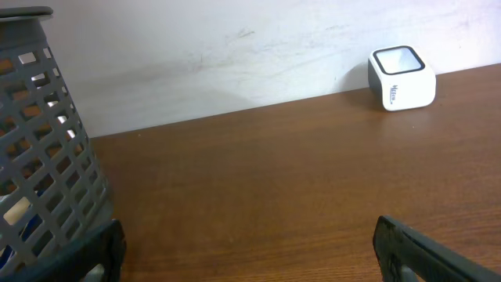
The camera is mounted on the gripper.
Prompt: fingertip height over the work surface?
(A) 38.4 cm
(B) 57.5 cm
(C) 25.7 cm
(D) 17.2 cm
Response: (D) 17.2 cm

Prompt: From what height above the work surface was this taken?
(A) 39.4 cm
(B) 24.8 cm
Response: (B) 24.8 cm

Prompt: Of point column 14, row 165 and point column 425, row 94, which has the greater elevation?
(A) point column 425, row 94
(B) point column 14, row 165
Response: (B) point column 14, row 165

